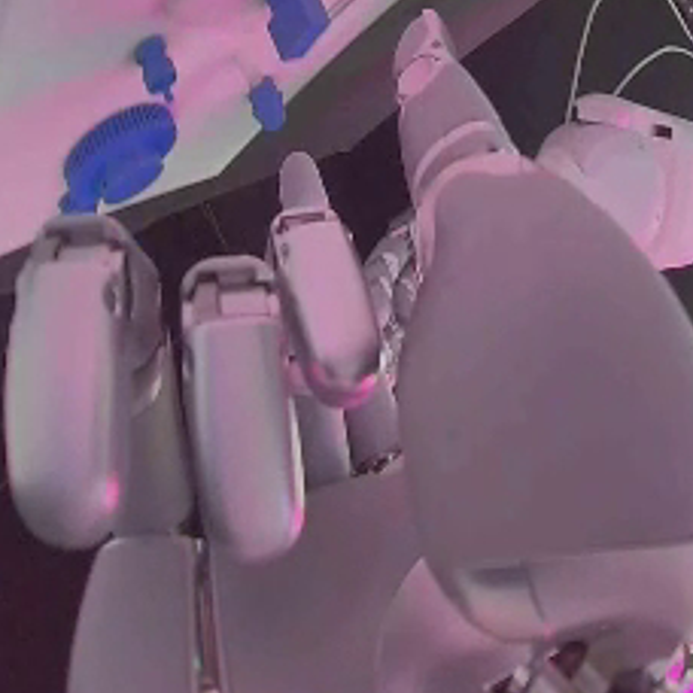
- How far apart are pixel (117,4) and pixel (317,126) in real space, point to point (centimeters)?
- 36.4 cm
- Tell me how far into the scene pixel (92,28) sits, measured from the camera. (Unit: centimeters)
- 10.8 cm
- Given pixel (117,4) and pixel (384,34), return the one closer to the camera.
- Pixel (117,4)
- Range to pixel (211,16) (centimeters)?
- 13.6 cm
